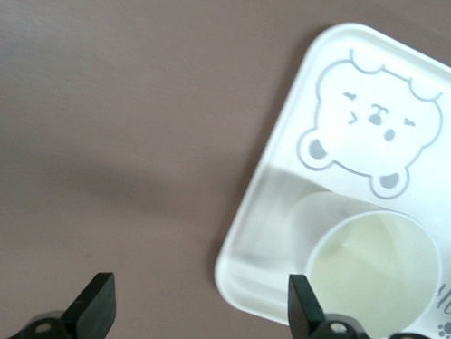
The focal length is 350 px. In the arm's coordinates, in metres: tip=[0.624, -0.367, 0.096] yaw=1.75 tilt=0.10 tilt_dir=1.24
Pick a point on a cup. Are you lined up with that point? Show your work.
Cup: at (369, 261)
Where the gripper would land: (197, 230)
Error right in the picture ≈ 0.129 m
Error up in the picture ≈ -0.026 m
Picture right, in the arm's axes = (cos(yaw), sin(yaw)) = (cos(1.75), sin(1.75)) = (-0.178, 0.984)
Picture up, in the arm's axes = (-sin(yaw), cos(yaw)) = (-0.984, -0.178)
Move = error right · picture right + error up · picture up = 0.129 · (-0.178, 0.984) + (-0.026) · (-0.984, -0.178) = (0.003, 0.132) m
Target = tip + move = (0.624, -0.367) + (0.003, 0.132) = (0.627, -0.235) m
Length of the move = √(0.003² + 0.132²) = 0.132 m
Lined up (within 0.02 m)? 0.132 ≥ 0.02, so no
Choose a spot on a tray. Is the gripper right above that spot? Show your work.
Tray: at (428, 157)
Where the gripper would land: (197, 230)
Error right in the picture ≈ 0.175 m
Error up in the picture ≈ 0.052 m
Picture right, in the arm's axes = (cos(yaw), sin(yaw)) = (cos(1.75), sin(1.75)) = (-0.178, 0.984)
Picture up, in the arm's axes = (-sin(yaw), cos(yaw)) = (-0.984, -0.178)
Move = error right · picture right + error up · picture up = 0.175 · (-0.178, 0.984) + 0.052 · (-0.984, -0.178) = (-0.082, 0.163) m
Target = tip + move = (0.624, -0.367) + (-0.082, 0.163) = (0.542, -0.204) m
Length of the move = √((-0.082)² + 0.163²) = 0.182 m
Lined up (within 0.02 m)? 0.182 ≥ 0.02, so no
